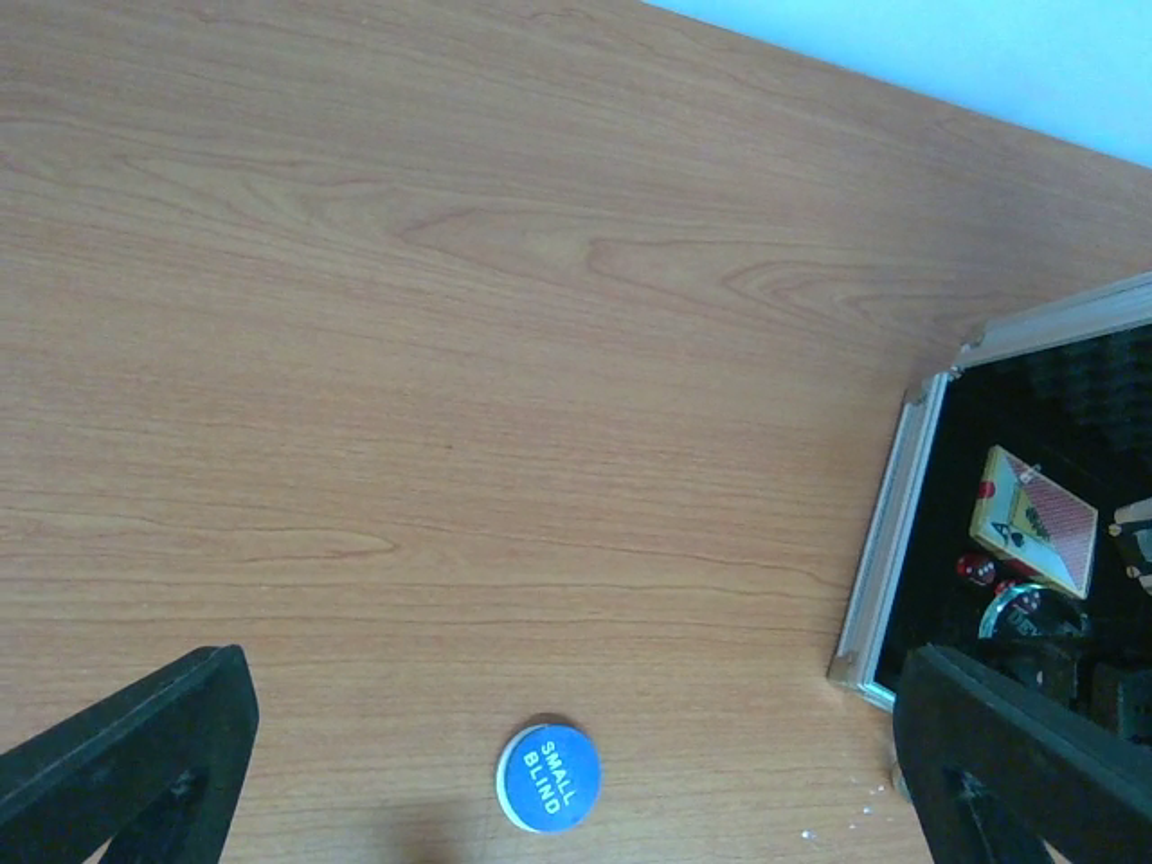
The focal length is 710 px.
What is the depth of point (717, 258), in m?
0.44
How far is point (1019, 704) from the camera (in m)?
0.07
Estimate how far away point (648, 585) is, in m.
0.37
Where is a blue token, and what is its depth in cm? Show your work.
Pixel: (549, 765)
Edge pixels: (495, 778), (600, 778)
Apparent size = 600 - 495 = 105 px
Real size ≈ 5.0 cm
Depth = focal length * real size / apparent size = 710 * 5.0 / 105 = 33.8 cm
